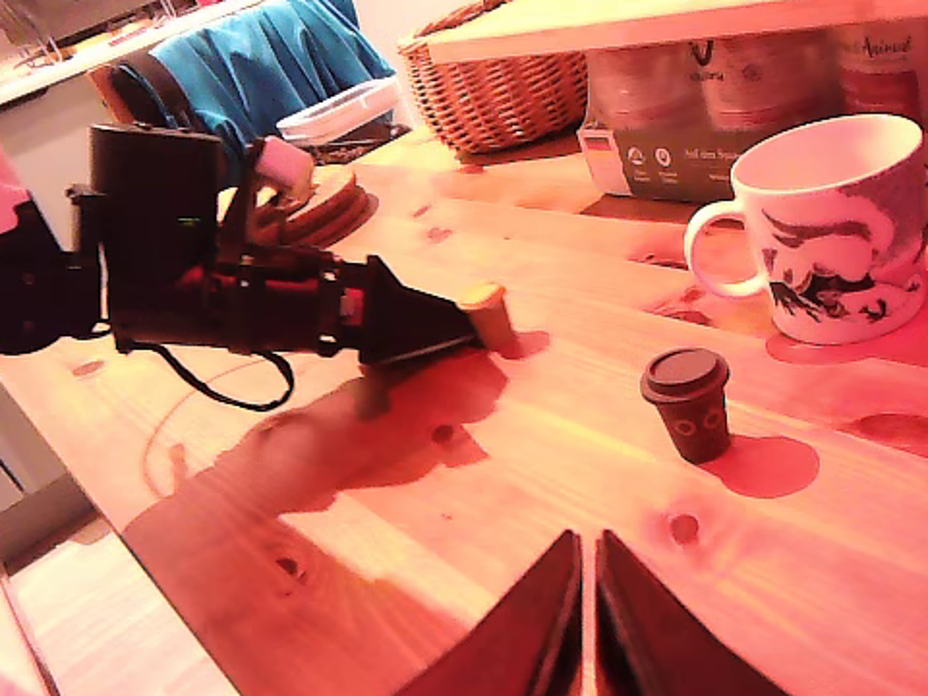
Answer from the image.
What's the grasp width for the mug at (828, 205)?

10.7cm

